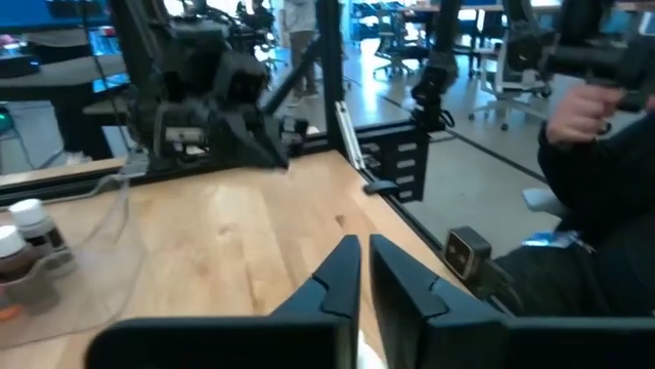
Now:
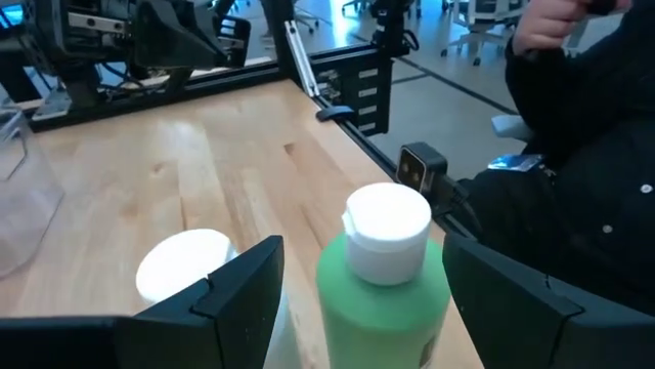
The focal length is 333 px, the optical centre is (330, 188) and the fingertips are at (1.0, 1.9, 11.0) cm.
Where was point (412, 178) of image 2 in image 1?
[458, 259]
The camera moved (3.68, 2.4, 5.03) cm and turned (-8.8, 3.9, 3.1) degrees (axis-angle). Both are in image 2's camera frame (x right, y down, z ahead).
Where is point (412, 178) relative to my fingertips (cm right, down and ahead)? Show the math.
Same point in image 1: (458, 259)
Lens distortion: small
With the camera's turn undone = (458, 259) rotated by (8.8, -3.9, -3.1) degrees = (433, 200)
Shift in y = 200 - 178 = 22 px
Pixels from centre = 200 - 188 = 12 px
Depth = (focal length · move down - pixels from centre · move ahead) / shift = (333 · 2.4 - 12 · 5.03) / 22 = (799.2 - 60.36) / 22 = 738.84 / 22 = 33.6 cm
Right of the camera ≈ 8.4 cm
Down from the camera ≈ -0.9 cm
Offset = (right, down, depth) - fingertips = (8.4, -0.9, 33.6) - (1.0, 1.9, 11.0) = (7.4, -2.8, 22.6) cm
Between the fingers? no
